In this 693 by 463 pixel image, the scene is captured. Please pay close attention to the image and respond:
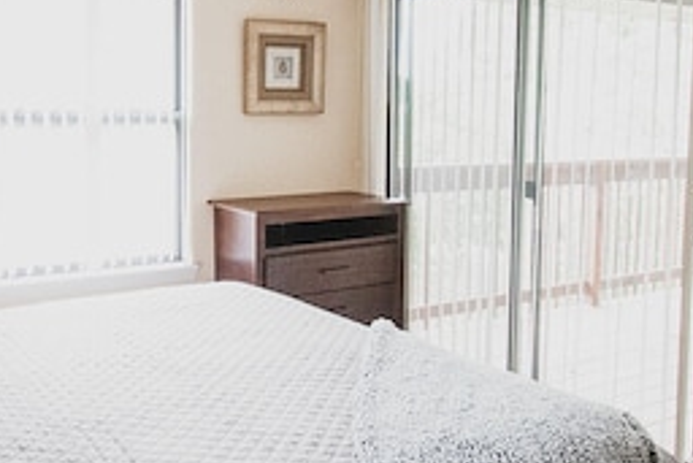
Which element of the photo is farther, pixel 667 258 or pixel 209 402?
pixel 667 258

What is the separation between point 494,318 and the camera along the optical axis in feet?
12.2

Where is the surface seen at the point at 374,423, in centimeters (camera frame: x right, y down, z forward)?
(5, 41, 168)

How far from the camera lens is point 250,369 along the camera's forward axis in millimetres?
2032

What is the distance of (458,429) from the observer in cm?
166

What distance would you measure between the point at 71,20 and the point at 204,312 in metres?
1.72

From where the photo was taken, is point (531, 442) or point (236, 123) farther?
point (236, 123)

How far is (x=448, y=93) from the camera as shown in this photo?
3.82 m

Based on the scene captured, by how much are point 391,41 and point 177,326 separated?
93.2 inches

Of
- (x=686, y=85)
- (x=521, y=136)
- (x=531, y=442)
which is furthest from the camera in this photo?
(x=521, y=136)

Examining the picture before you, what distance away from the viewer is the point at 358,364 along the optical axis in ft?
6.91

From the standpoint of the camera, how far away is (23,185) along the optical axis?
10.9ft

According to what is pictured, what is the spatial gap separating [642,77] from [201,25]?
204 cm

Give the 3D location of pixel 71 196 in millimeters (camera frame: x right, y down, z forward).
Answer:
(-1330, -172, 3484)

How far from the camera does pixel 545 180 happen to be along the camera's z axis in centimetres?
341

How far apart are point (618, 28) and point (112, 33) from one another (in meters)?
2.24

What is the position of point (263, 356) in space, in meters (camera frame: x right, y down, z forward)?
(-0.24, 0.34, 2.14)

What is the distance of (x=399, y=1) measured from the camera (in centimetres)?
412

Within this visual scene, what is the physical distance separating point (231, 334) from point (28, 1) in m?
1.97

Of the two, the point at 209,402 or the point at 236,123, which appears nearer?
the point at 209,402

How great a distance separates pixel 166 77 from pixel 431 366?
7.60ft

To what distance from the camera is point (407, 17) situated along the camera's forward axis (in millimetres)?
4093

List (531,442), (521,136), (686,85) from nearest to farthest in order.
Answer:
(531,442) < (686,85) < (521,136)
